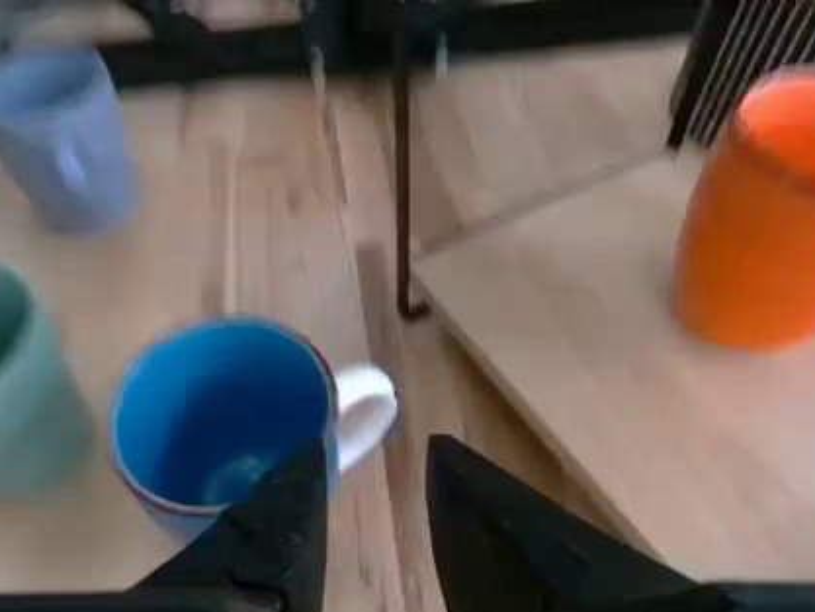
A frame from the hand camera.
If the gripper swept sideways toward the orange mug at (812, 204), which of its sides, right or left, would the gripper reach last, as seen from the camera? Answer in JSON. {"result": "right"}
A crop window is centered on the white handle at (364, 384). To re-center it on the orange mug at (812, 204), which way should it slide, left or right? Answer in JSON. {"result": "right"}
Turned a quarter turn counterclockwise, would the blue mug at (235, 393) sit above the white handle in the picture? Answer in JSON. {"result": "no"}
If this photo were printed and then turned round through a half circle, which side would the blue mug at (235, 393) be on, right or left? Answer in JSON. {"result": "right"}
